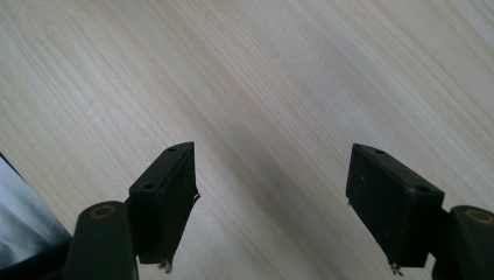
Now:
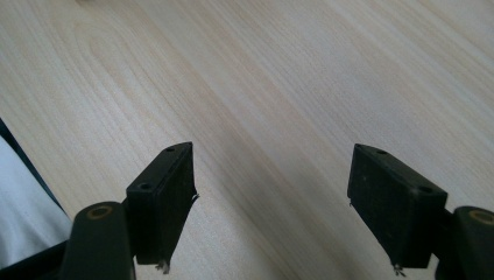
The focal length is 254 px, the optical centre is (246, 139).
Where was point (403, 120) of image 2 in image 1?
[342, 102]
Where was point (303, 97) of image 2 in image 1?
[253, 81]
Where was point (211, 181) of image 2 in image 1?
hidden
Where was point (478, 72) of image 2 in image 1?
[408, 59]
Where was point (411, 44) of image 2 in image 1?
[353, 31]
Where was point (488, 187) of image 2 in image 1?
[410, 160]
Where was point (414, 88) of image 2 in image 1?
[353, 72]
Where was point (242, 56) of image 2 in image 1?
[197, 42]
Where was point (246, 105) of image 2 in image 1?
[201, 89]
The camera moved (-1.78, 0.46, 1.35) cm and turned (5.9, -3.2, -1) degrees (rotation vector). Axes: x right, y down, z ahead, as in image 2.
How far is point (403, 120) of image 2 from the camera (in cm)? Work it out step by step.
Match in image 1: (342, 102)
Lens distortion: small
With the camera's turn undone = (342, 102) rotated by (-5.9, 3.2, 1) degrees = (358, 130)
Shift in x = 358 - 403 = -45 px
Pixels from centre = 358 - 246 = 112 px
Depth = (focal length * move right - pixels from centre * move ahead) / shift = (254 * (-1.78) - 112 * 1.35) / (-45) = (-452.12 - 151.2) / (-45) = -603.32 / (-45) = 13.4 cm
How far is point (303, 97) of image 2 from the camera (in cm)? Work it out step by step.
Match in image 1: (253, 81)
Lens distortion: small
With the camera's turn undone = (253, 81) rotated by (-5.9, 3.2, 1) degrees = (268, 108)
Shift in x = 268 - 303 = -35 px
Pixels from centre = 268 - 246 = 22 px
Depth = (focal length * move right - pixels from centre * move ahead) / shift = (254 * (-1.78) - 22 * 1.35) / (-35) = (-452.12 - 29.7) / (-35) = -481.82 / (-35) = 13.8 cm
